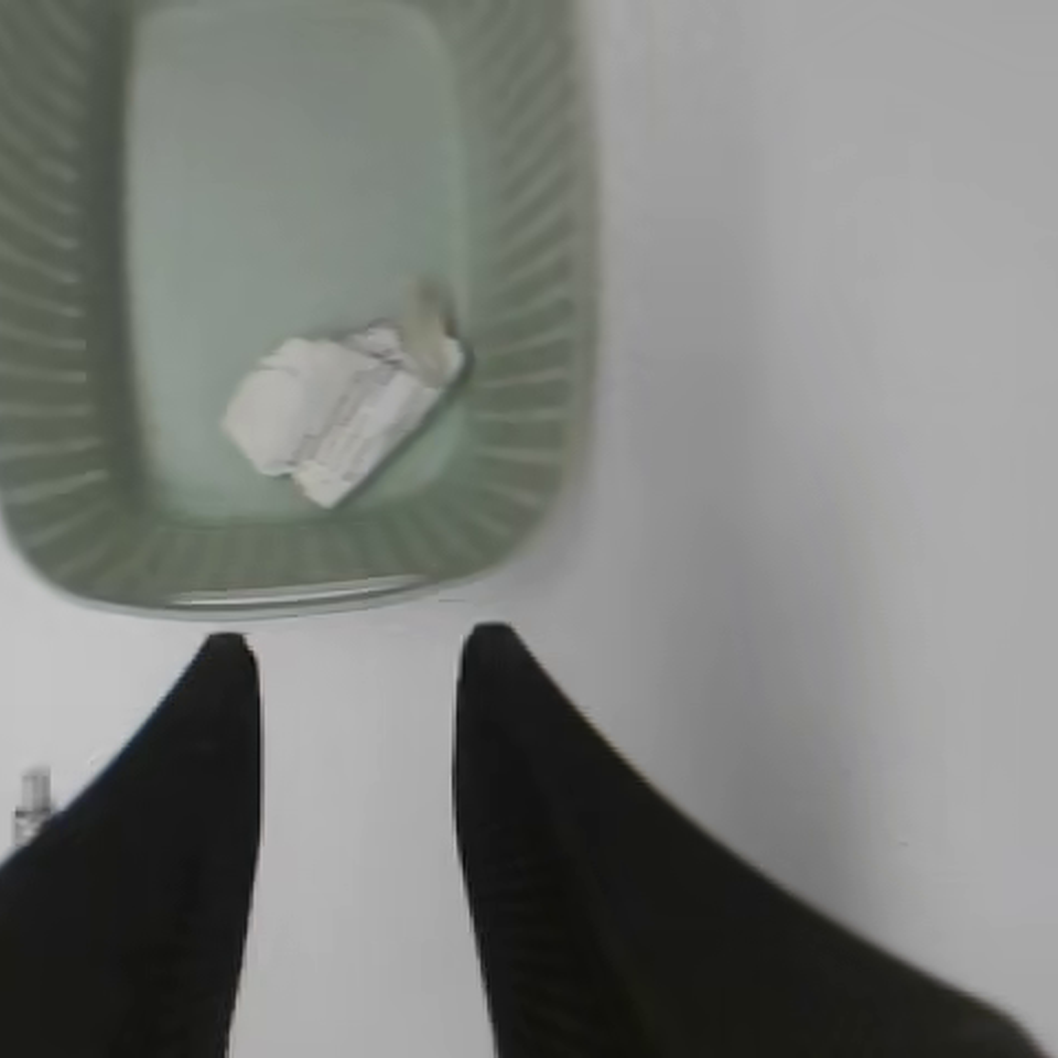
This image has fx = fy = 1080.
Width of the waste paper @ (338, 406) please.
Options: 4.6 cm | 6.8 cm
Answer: 4.6 cm
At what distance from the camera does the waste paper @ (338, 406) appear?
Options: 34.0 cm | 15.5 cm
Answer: 34.0 cm
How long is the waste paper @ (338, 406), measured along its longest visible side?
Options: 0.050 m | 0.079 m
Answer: 0.079 m
